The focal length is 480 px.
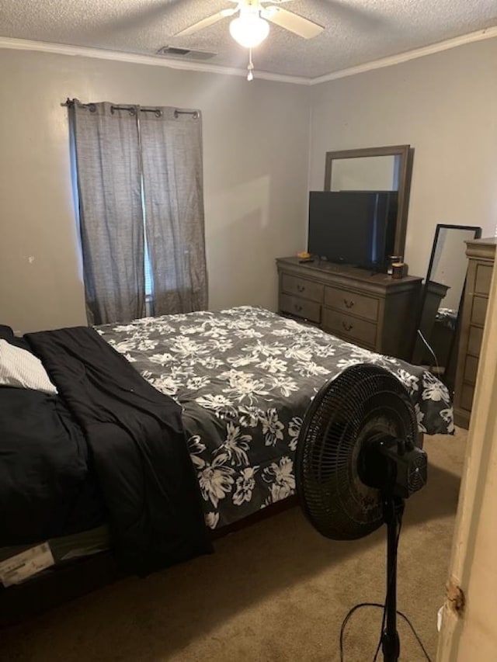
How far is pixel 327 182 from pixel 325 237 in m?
0.55

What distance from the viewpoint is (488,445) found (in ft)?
1.47

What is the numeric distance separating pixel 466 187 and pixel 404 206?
502mm

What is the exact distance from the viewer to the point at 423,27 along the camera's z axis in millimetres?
2943

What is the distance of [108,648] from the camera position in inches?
64.7

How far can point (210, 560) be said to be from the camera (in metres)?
2.03

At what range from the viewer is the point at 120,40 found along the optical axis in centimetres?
325

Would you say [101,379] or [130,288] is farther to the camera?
[130,288]

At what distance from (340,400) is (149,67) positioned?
3.58m

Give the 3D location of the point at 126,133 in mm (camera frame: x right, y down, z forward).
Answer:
(-926, -1503, 3619)

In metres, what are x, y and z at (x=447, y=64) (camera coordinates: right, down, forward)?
(1.39, -1.86, 3.31)

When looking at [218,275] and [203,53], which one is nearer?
[203,53]

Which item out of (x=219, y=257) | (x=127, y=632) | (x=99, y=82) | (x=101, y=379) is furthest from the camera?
(x=219, y=257)

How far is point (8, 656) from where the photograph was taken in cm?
161

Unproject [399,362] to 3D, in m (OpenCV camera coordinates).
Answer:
(0.78, 0.17, 2.46)

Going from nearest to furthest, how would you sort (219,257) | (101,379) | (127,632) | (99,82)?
(127,632) → (101,379) → (99,82) → (219,257)

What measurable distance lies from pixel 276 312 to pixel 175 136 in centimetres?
188

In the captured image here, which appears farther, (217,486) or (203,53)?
(203,53)

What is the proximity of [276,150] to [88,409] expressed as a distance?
11.0 ft

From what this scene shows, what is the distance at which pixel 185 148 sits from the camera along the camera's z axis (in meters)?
3.88

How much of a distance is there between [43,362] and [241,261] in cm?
246

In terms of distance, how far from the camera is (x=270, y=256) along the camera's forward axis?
15.3 ft

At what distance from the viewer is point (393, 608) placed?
1.16m
